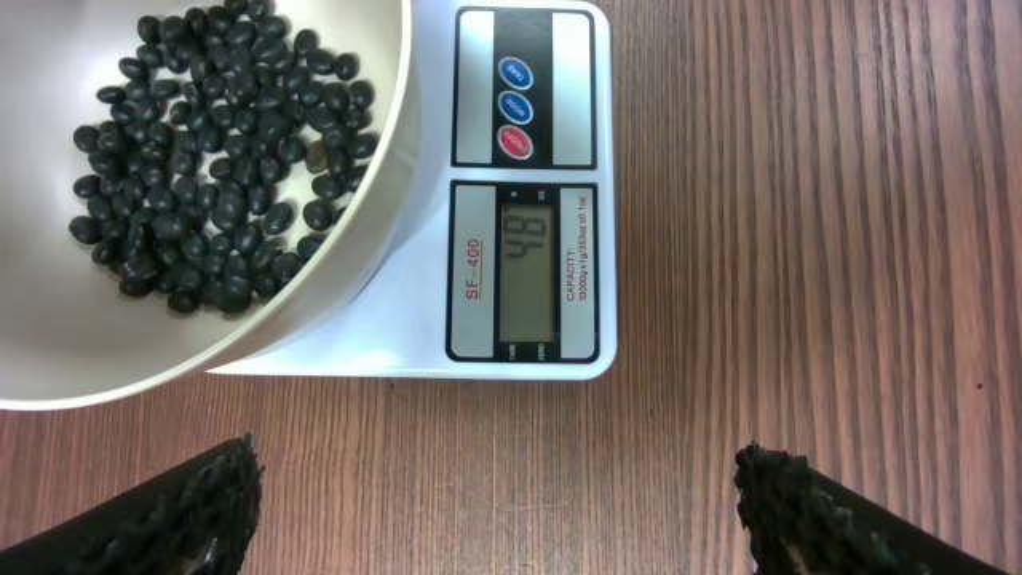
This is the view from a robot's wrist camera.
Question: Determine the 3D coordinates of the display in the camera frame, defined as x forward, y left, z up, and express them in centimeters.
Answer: (19.6, -0.6, 2.7)

